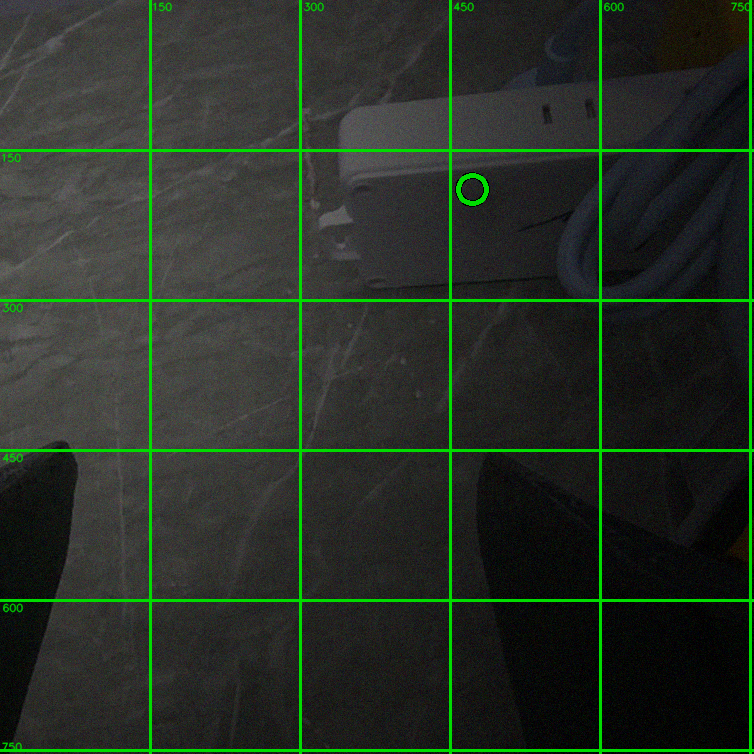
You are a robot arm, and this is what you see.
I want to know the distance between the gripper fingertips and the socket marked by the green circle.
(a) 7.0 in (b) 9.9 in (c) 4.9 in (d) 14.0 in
(c) 4.9 in
